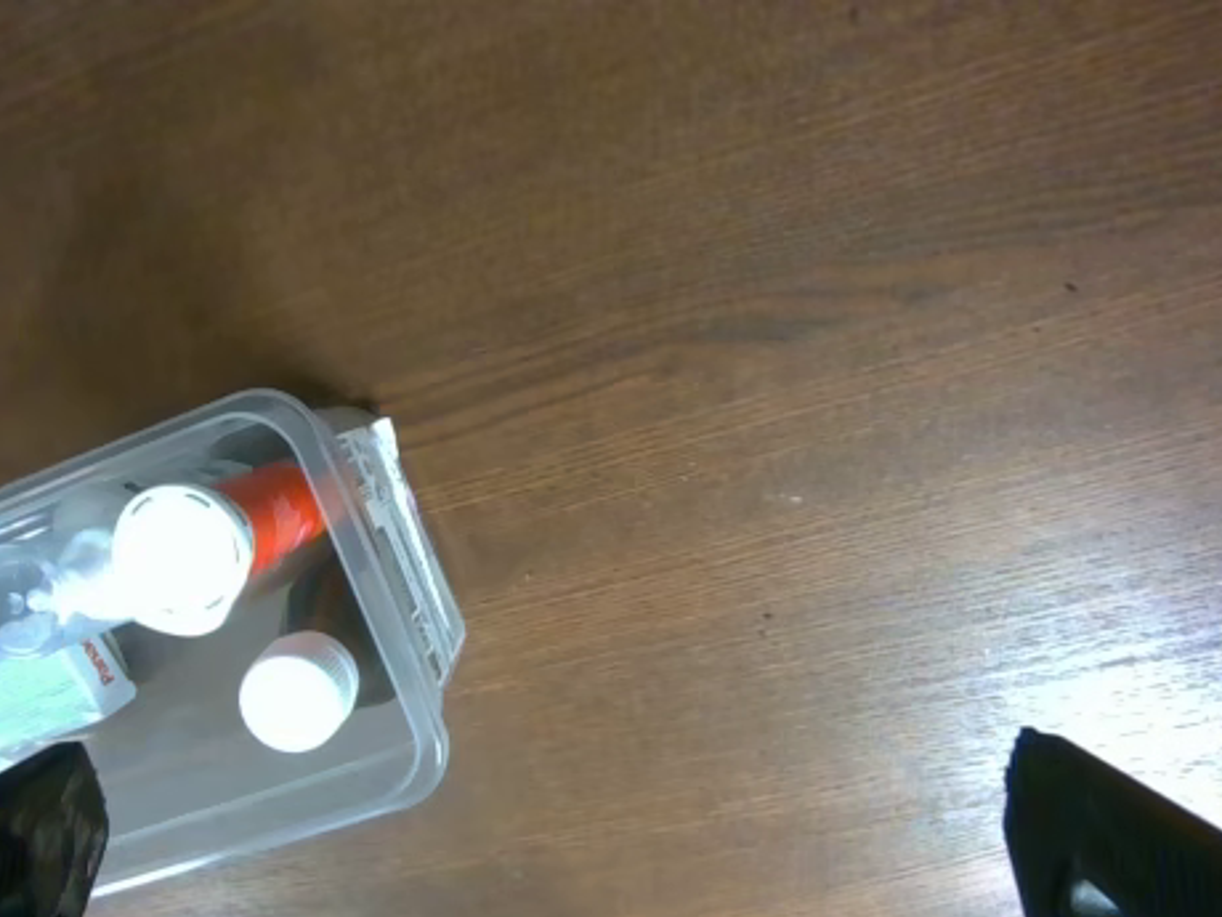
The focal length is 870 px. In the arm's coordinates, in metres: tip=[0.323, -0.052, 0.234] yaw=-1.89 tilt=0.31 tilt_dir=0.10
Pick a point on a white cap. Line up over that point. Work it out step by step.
White cap: pixel (301, 679)
Spot straight below the gripper: (605, 473)
Offset right in the image: about -0.079 m
Offset up in the image: about -0.043 m
Image right, in the arm's axes = (cos(yaw), sin(yaw)) = (cos(-1.89), sin(-1.89)) = (-0.314, -0.949)
Image up, in the arm's axes = (-sin(yaw), cos(yaw)) = (0.949, -0.314)
Move = offset right * image right + offset up * image up = -0.079 * (-0.314, -0.949) + (-0.043) * (0.949, -0.314) = (-0.016, 0.088) m
New position = tip + move = (0.323, -0.052) + (-0.016, 0.088) = (0.307, 0.036) m
Distance to move = sqrt((-0.016)^2 + 0.088^2) = 0.089 m
Lined up before moving (within 0.02 m)? 0.089 >= 0.02, so no
